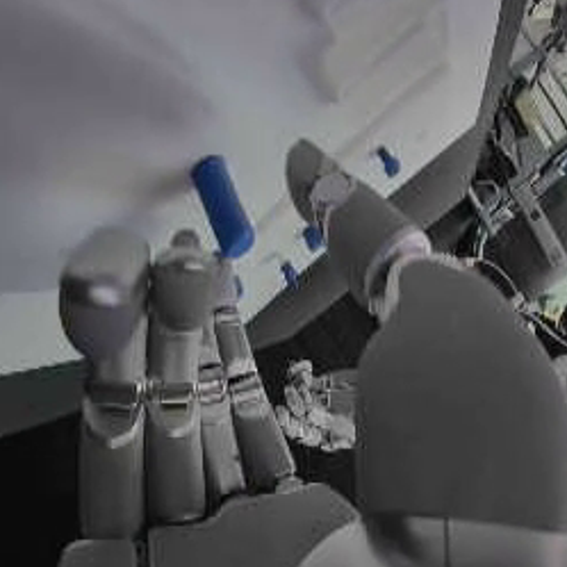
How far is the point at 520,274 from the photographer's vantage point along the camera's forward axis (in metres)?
1.066

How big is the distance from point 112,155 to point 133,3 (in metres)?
0.050

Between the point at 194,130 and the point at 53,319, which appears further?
the point at 53,319

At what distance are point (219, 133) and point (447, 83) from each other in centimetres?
18.0

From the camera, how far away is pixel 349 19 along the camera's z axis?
0.121m

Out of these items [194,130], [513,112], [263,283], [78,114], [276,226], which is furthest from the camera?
[513,112]

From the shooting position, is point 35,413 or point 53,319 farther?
point 35,413

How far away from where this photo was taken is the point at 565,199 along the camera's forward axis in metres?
1.063

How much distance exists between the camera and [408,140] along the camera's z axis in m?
0.243

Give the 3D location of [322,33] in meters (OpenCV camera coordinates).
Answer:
(0.016, -0.091, 0.122)

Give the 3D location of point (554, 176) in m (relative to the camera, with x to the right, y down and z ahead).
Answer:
(1.349, -0.463, 1.139)

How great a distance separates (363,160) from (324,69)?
99 mm

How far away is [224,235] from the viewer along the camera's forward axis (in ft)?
0.416

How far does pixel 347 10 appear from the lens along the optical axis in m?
0.116

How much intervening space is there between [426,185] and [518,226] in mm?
1071

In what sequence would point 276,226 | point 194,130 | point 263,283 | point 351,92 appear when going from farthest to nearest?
point 263,283 → point 276,226 → point 351,92 → point 194,130

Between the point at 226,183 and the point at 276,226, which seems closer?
the point at 226,183

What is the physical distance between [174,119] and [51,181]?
0.175 ft

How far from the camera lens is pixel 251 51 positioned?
0.114m

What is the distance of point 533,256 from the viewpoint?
104.4cm

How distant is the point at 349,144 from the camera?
0.687 feet

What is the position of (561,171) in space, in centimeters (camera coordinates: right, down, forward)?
(138.7, -48.5, 112.1)

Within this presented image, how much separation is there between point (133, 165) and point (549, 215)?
163.3cm
